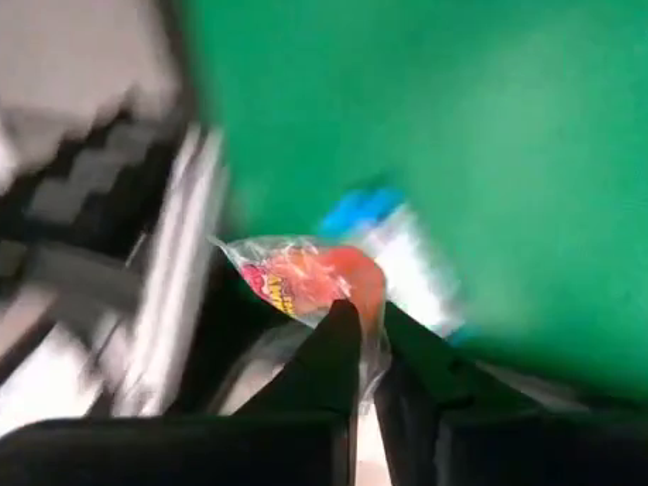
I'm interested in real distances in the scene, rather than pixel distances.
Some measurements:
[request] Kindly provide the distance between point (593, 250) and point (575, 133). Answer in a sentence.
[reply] Measured point to point, point (593, 250) and point (575, 133) are 6.0 centimetres apart.
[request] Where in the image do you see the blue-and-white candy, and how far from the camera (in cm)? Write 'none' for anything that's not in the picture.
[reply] (391, 236), 23.2 centimetres
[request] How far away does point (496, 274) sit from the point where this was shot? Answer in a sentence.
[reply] The z-distance from the camera to point (496, 274) is 23.0 centimetres.
